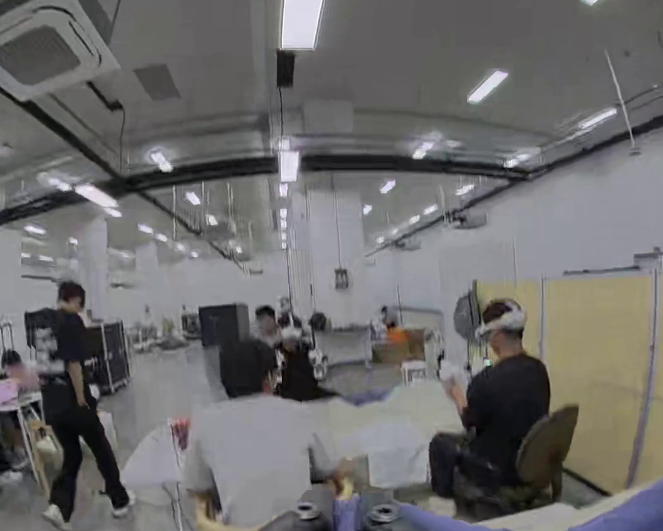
(1) Check if the spot at (111, 77) is closer to camera than the spot at (338, 128). (yes/no)
Solution: yes
(2) What is the distance between the camera and the spot at (140, 507) (m)?
Solution: 1.90
(3) how far away is the spot at (338, 128) from the spot at (605, 363)
Answer in m.
Solution: 6.22
(4) What is the direct line distance between the spot at (140, 507) and the spot at (514, 164) (m)?
Solution: 8.70
(5) How far away does the spot at (412, 405) sit from the point where this was shot (m)?
Solution: 2.45
